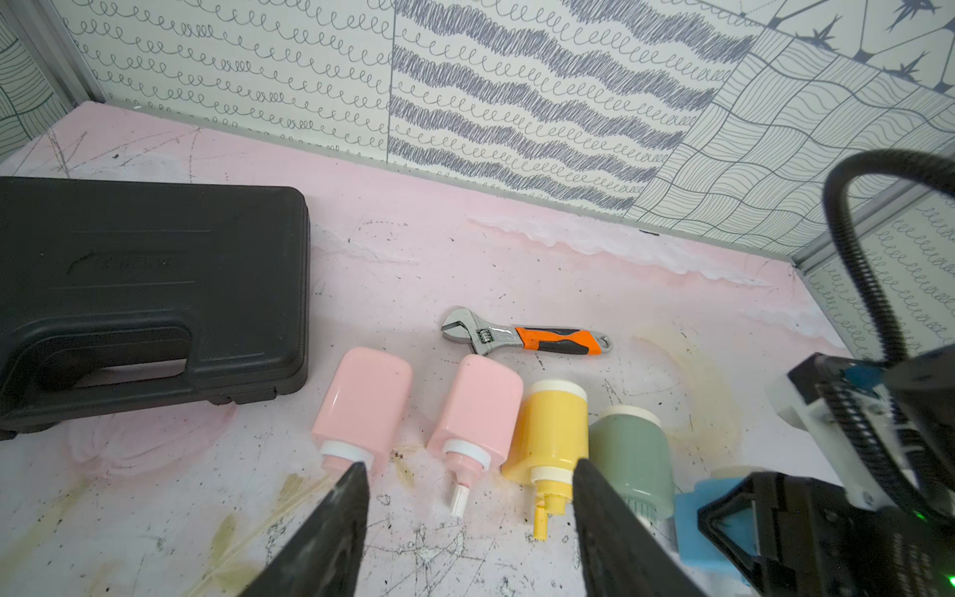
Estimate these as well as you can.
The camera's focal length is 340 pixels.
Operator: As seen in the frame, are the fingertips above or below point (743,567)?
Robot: above
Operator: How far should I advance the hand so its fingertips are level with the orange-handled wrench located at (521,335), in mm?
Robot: 245 mm
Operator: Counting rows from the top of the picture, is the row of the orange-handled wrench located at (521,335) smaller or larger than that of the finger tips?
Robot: smaller
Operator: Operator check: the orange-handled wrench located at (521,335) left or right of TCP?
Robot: right
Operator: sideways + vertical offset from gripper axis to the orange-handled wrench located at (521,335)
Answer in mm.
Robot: right: 55 mm; down: 120 mm
